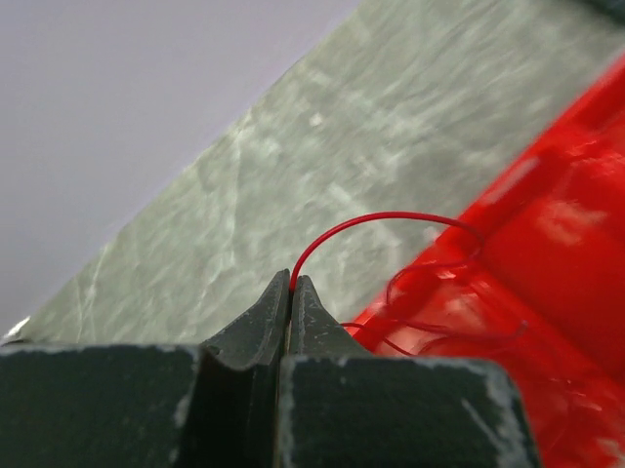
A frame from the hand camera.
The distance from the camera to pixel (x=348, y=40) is 0.463 metres.
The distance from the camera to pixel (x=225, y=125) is 0.493 metres.
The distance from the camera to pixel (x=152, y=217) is 0.500 metres.
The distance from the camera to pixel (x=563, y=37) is 0.367 metres.
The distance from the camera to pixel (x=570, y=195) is 0.301 metres.
